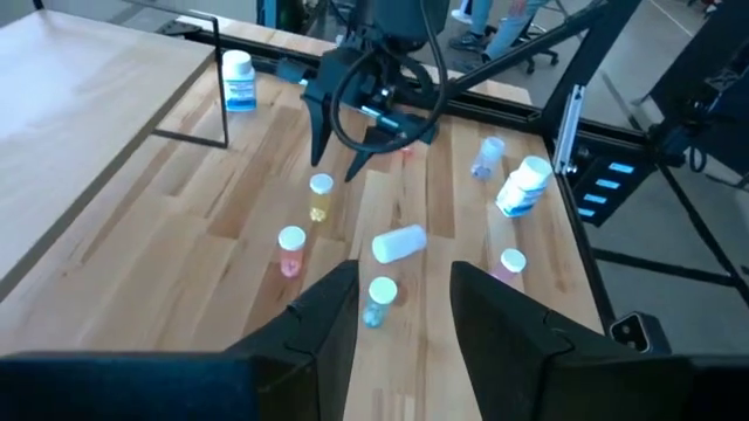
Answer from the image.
Q: What's the lateral misalignment of the white cap at pixel (293, 237) relative to the jaws? Roughly is fine.
A: Looks like 95 mm to the left.
Q: How far must I translate sideways so my jaws align with the yellow bottle at pixel (321, 181)? Roughly is fine.
A: Maybe 76 mm to the left.
Q: How far forward, along the gripper's axis, is the yellow bottle at pixel (321, 181) from the tips of the jaws? Roughly is fine.
A: Approximately 330 mm.
Q: From the camera, how far is the white cap at pixel (293, 237)? Roughly is fine.
A: It's about 382 mm away.
